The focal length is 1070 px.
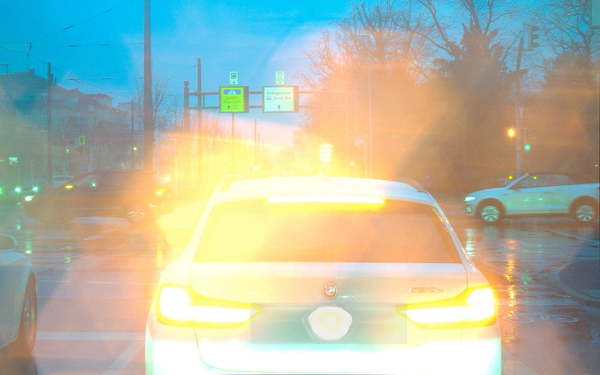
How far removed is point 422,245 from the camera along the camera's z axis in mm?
4855

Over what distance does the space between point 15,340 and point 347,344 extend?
12.9 feet

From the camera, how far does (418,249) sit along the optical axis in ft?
16.1

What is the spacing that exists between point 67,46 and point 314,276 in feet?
148

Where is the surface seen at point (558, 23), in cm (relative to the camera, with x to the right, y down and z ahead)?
(403, -247, 1655)

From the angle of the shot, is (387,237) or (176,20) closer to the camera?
(387,237)

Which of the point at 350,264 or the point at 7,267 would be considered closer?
the point at 350,264

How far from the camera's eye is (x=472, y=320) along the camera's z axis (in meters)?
4.87

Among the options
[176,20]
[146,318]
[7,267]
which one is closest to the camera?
[146,318]

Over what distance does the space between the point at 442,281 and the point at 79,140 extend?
4510 cm

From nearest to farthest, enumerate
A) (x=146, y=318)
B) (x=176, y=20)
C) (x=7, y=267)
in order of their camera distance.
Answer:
(x=146, y=318), (x=7, y=267), (x=176, y=20)

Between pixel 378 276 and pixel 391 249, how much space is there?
137mm

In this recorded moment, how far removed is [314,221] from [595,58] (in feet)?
41.1

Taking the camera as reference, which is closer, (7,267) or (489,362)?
(489,362)

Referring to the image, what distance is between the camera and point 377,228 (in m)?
4.92

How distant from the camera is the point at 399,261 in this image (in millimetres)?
4908

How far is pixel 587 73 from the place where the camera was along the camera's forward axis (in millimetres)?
16516

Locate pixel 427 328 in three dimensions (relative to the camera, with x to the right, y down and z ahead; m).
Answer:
(0.59, 0.66, 4.89)

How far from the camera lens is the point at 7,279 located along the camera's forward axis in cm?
780

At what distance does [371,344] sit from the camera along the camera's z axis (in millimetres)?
4845

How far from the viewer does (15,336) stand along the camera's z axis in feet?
25.9

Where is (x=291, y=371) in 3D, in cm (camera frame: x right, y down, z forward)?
(-3, 84, 484)

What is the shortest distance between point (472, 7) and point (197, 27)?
174 ft
